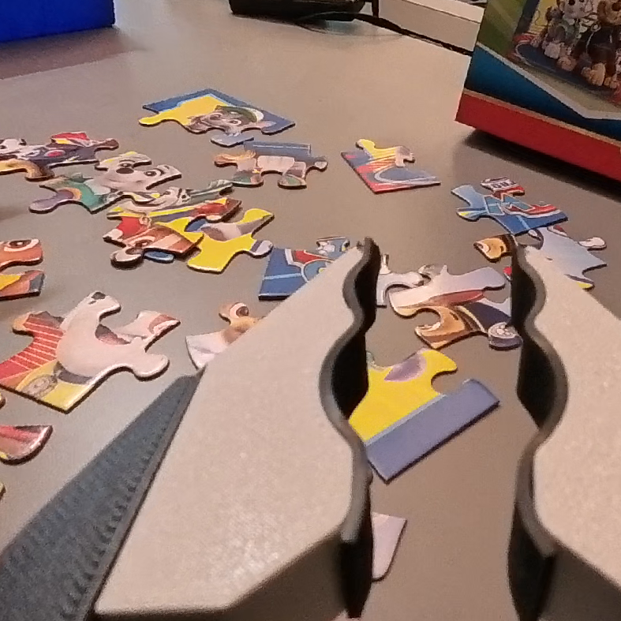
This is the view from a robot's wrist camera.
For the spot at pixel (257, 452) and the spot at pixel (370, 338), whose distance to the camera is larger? the spot at pixel (370, 338)
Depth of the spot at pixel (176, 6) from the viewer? 688 millimeters
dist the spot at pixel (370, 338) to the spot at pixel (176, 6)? 545 millimeters
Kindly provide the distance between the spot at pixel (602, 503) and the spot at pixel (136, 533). 53 millimeters
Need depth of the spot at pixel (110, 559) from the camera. 74 millimeters
